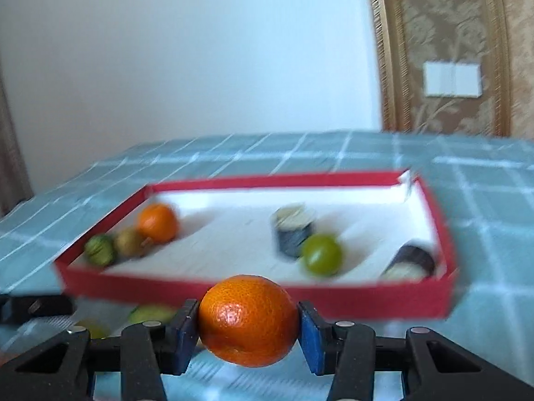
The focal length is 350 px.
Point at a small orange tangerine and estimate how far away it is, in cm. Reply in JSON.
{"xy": [249, 320], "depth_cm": 11.3}
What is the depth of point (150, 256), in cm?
32.3
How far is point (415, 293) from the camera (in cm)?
18.8
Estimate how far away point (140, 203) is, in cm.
40.8
